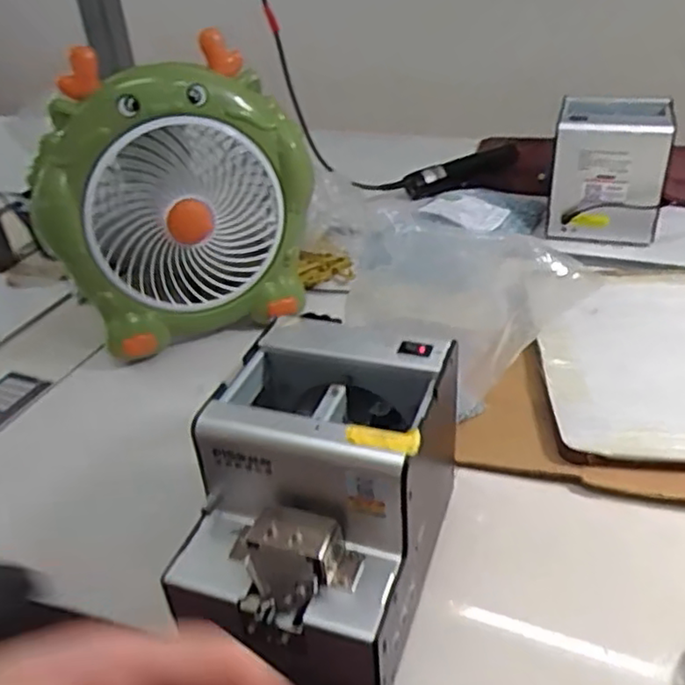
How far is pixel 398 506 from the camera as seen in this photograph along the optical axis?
356 mm

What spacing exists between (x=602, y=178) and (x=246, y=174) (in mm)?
401

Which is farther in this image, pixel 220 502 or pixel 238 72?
pixel 238 72

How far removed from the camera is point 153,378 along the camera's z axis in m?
0.653

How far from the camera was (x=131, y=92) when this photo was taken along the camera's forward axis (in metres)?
0.579

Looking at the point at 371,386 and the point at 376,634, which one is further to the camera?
the point at 371,386

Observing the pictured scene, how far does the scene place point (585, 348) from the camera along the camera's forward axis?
24.34 inches

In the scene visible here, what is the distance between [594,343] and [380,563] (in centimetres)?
35.0

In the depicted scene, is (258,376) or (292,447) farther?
(258,376)

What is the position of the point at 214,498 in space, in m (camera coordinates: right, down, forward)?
(-0.075, 0.092, 0.401)

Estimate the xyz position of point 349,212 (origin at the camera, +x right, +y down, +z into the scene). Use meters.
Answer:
(0.009, -0.158, 0.824)

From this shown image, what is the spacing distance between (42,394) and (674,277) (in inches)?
25.73

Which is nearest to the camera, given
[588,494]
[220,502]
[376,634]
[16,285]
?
[376,634]

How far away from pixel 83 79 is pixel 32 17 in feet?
0.885

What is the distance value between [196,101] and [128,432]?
294mm

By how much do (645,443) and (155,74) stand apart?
0.498 metres

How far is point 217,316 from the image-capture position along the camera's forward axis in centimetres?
67.9

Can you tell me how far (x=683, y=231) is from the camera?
823 millimetres

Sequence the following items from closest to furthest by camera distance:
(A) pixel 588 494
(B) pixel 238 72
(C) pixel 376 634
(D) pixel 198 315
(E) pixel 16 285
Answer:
(C) pixel 376 634
(A) pixel 588 494
(B) pixel 238 72
(D) pixel 198 315
(E) pixel 16 285

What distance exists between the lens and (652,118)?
75.0 cm

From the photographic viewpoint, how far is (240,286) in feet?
2.229

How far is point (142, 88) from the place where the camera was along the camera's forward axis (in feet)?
1.928

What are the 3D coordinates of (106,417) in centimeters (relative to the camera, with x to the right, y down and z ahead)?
(-21.2, 6.7, 61.2)
